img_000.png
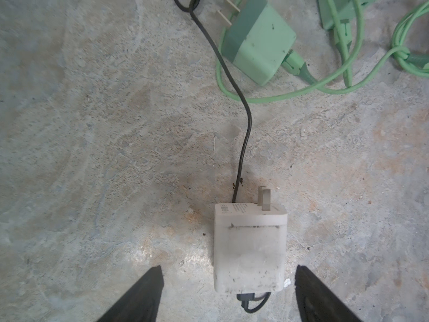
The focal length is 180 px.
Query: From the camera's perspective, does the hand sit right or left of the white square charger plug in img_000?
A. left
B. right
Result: A.
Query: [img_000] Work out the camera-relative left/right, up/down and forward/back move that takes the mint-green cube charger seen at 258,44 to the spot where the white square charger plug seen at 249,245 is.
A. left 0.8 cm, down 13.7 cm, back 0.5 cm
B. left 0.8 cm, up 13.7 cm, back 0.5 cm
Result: A.
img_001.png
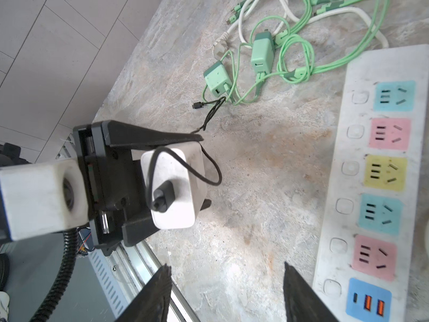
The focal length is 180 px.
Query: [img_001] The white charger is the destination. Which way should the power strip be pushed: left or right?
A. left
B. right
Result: A.
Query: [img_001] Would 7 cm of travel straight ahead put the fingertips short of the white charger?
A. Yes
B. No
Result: B.
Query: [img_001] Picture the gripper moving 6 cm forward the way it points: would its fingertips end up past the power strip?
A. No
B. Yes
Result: A.
